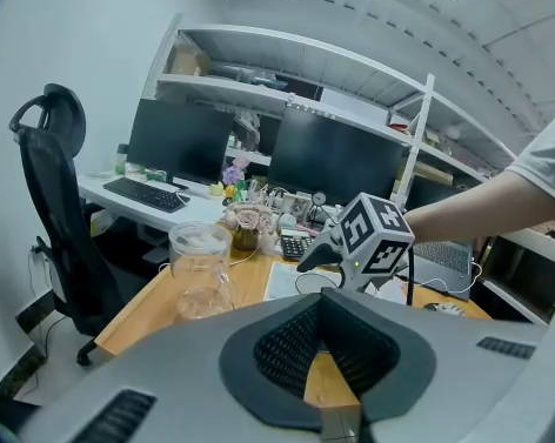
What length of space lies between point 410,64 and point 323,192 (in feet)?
6.410

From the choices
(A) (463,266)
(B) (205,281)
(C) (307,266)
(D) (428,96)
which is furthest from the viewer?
(D) (428,96)

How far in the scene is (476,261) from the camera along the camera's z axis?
0.528 metres

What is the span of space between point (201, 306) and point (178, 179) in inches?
41.75

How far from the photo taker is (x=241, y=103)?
1.325 meters

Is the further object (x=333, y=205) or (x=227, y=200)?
(x=227, y=200)

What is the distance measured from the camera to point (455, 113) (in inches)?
29.51

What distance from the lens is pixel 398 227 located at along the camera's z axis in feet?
0.562

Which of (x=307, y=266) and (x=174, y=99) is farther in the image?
(x=174, y=99)

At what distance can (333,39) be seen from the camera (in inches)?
46.96

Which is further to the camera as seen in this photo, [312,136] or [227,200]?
[227,200]

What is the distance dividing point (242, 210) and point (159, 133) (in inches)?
29.08

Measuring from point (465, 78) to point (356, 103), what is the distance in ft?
7.687

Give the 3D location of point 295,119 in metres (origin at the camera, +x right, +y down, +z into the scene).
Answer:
(0.063, -0.435, 0.679)

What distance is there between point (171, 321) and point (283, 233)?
0.440 m

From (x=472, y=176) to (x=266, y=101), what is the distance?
1.748 metres

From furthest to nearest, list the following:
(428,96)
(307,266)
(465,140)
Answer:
(465,140) > (428,96) > (307,266)

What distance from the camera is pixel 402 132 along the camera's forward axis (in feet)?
2.928

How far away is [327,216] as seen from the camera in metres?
0.749

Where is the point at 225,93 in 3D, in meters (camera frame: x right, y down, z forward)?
(-0.417, -0.897, 1.095)

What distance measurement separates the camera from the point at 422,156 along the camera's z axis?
1.009 metres

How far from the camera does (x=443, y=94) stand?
1.134m

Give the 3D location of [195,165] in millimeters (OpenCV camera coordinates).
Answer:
(-421, -274, 861)
